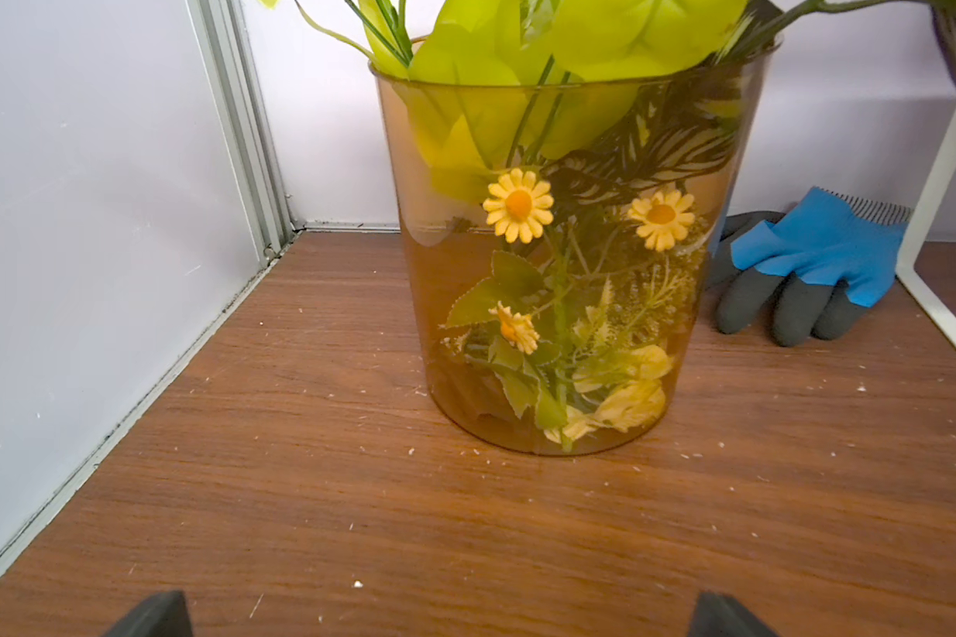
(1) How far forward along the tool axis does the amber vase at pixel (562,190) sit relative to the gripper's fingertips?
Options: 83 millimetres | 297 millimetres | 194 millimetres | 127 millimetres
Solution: 127 millimetres
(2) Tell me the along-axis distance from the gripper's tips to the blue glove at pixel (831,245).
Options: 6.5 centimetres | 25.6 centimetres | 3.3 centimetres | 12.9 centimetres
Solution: 25.6 centimetres
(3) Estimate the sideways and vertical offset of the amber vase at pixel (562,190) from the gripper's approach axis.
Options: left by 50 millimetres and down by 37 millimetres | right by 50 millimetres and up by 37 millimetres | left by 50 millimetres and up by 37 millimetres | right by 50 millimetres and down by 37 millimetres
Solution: right by 50 millimetres and up by 37 millimetres
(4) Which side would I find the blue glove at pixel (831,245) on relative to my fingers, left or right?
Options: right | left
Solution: right
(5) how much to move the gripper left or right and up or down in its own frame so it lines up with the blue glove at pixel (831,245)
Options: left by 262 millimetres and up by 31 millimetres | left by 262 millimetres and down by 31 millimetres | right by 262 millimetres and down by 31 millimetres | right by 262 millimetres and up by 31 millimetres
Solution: right by 262 millimetres and down by 31 millimetres
